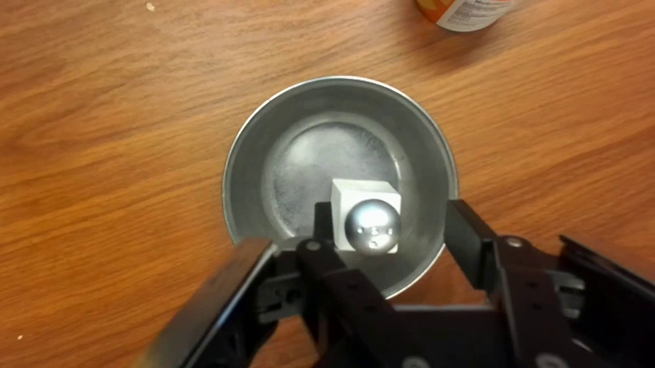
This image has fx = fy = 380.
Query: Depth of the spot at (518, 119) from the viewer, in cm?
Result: roughly 24 centimeters
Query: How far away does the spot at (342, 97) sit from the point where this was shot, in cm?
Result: roughly 21 centimeters
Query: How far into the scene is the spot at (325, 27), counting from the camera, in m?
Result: roughly 0.24 meters
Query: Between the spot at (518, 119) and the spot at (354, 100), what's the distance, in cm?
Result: roughly 11 centimeters
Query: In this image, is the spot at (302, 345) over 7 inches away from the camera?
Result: nope
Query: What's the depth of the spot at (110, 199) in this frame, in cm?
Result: roughly 25 centimeters
